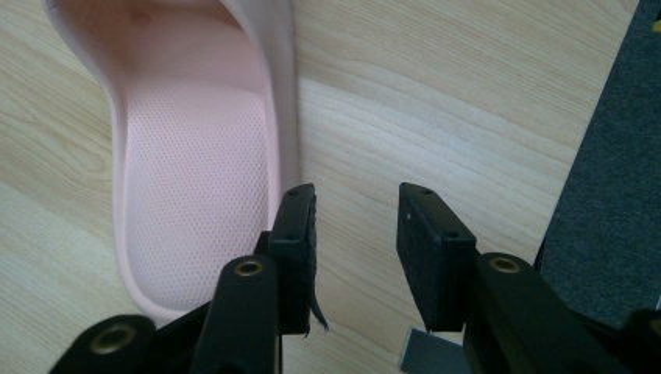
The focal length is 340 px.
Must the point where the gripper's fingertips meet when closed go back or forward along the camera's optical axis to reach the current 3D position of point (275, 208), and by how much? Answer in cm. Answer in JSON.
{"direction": "forward", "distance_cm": 4.4}

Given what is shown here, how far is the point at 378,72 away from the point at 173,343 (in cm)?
17.8

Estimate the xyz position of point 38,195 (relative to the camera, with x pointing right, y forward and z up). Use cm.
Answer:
(-16.6, 19.1, -0.5)

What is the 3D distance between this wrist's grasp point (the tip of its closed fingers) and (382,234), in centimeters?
7.1

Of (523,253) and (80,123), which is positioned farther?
(80,123)

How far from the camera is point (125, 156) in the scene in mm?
163

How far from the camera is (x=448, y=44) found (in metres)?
0.204

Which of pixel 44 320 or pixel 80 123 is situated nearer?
pixel 44 320

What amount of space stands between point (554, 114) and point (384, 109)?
9.6cm

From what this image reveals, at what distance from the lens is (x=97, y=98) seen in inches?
8.03

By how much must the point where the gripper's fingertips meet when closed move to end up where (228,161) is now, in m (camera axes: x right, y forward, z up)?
(-0.057, 0.048, 0.019)

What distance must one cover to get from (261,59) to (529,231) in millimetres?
160

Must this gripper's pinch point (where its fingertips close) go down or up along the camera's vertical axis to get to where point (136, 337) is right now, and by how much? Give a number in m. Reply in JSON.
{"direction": "down", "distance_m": 0.018}

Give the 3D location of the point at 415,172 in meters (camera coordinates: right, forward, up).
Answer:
(0.047, 0.186, 0.008)

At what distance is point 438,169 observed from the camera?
0.608ft

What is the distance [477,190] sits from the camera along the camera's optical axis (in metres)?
0.182

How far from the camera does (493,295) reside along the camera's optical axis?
0.206 ft

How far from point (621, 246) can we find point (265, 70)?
103.4 centimetres

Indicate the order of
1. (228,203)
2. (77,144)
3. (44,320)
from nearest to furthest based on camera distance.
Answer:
1. (228,203)
2. (44,320)
3. (77,144)

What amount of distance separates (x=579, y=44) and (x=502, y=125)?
7.3cm

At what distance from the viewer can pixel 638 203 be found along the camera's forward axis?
85.5 centimetres

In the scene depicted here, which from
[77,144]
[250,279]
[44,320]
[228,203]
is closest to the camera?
[250,279]

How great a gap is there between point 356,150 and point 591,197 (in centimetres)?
94.5

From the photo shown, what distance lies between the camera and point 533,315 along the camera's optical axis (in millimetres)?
57

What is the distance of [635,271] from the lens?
823 mm

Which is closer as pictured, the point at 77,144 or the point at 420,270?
the point at 420,270

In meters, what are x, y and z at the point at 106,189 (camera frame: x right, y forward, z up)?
(-0.126, 0.190, -0.001)
